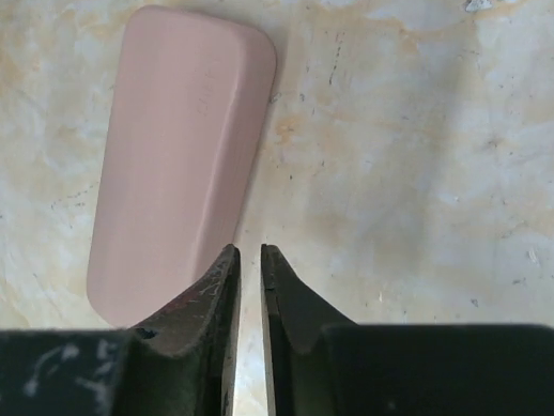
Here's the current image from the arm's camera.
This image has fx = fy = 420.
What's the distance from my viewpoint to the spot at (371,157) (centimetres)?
about 17.4 centimeters

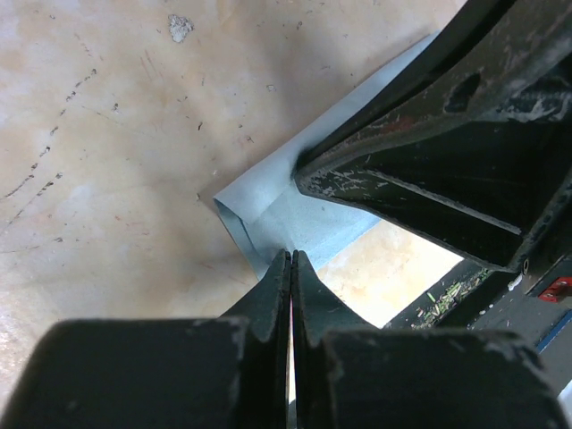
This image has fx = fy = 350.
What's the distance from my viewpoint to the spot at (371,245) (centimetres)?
about 17.4 centimeters

